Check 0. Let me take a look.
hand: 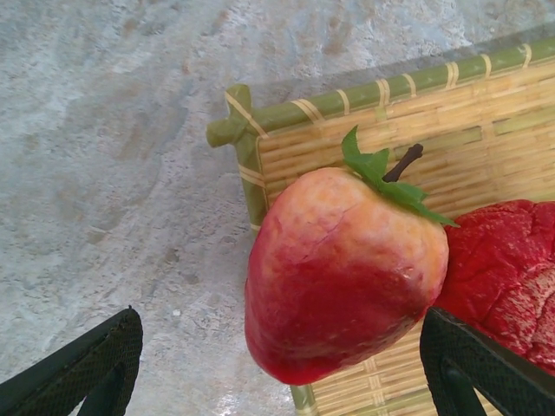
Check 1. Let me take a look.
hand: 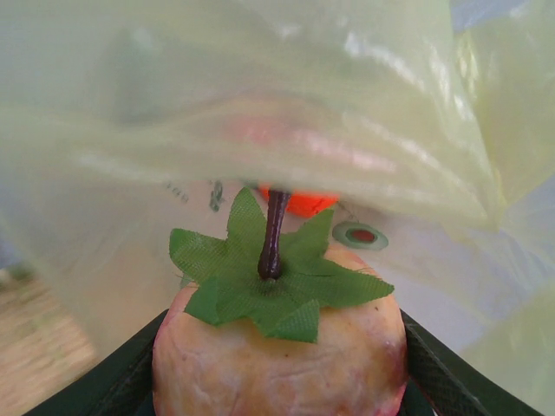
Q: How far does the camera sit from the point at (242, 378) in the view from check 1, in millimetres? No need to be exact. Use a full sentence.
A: Seen from the camera, the point at (242, 378) in the view from check 1 lies at a depth of 65 mm.
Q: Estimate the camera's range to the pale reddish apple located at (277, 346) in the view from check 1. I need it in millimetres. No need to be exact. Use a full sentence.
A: The image puts the pale reddish apple located at (277, 346) in the view from check 1 at a depth of 68 mm.
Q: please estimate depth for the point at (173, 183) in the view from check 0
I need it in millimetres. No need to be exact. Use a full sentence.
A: Seen from the camera, the point at (173, 183) in the view from check 0 lies at a depth of 147 mm.
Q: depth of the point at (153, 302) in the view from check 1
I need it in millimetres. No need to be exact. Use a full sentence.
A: The point at (153, 302) in the view from check 1 lies at roughly 181 mm from the camera.
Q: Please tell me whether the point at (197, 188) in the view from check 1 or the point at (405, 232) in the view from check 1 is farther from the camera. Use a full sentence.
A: Given the point at (197, 188) in the view from check 1 and the point at (405, 232) in the view from check 1, the farther one from the lens is the point at (405, 232) in the view from check 1.
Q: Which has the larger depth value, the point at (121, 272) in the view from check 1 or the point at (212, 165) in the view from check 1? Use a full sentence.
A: Of the point at (121, 272) in the view from check 1 and the point at (212, 165) in the view from check 1, the more remote from the camera is the point at (212, 165) in the view from check 1.
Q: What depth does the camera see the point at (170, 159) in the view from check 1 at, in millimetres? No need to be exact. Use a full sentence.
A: The point at (170, 159) in the view from check 1 has a depth from the camera of 226 mm.
